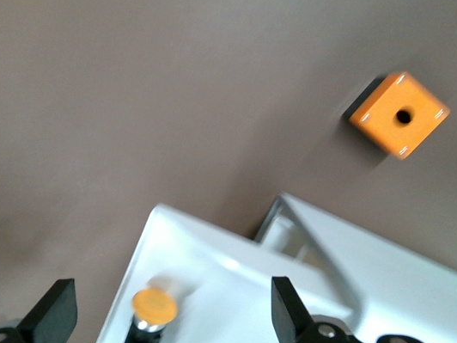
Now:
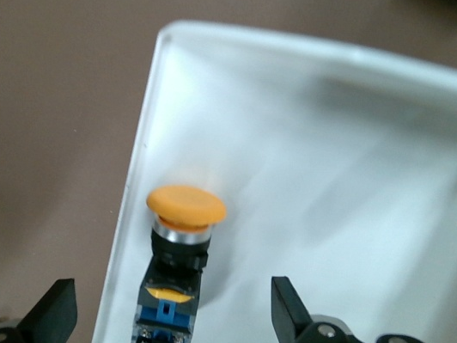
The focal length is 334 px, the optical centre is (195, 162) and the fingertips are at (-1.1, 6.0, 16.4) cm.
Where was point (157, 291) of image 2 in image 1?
out of view
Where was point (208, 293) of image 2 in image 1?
out of view
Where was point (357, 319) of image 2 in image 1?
out of view
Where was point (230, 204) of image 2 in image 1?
[179, 305]
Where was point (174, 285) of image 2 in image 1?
out of view
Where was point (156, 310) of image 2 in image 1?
out of view
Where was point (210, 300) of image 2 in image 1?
out of view
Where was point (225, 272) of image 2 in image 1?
[173, 340]
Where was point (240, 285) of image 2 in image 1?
out of view
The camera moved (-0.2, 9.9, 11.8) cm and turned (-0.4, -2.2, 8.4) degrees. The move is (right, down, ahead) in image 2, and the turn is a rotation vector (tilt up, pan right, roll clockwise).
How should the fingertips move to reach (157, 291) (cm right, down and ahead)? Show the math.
In image 1: out of view, so can't triangulate
Estimated depth ≈ 15.4 cm
Right of the camera = (x − centre x) × depth / focal length = (157 − 195) × 15.4 / 334 = -1.8 cm
Down from the camera = (y − centre y) × depth / focal length = (291 − 162) × 15.4 / 334 = 5.9 cm
Offset = (right, down, depth) − fingertips = (-1.8, 5.9, 15.4) − (-1.1, 6.0, 16.4) = (-0.7, -0.1, -1.0) cm
Between the fingers? yes
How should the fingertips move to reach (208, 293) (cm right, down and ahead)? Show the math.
In image 1: out of view, so can't triangulate
Estimated depth ≈ 20.1 cm
Right of the camera = (x − centre x) × depth / focal length = (208 − 195) × 20.1 / 334 = 0.8 cm
Down from the camera = (y − centre y) × depth / focal length = (293 − 162) × 20.1 / 334 = 7.9 cm
Offset = (right, down, depth) − fingertips = (0.8, 7.9, 20.1) − (-1.1, 6.0, 16.4) = (1.9, 1.9, 3.7) cm
Between the fingers? no
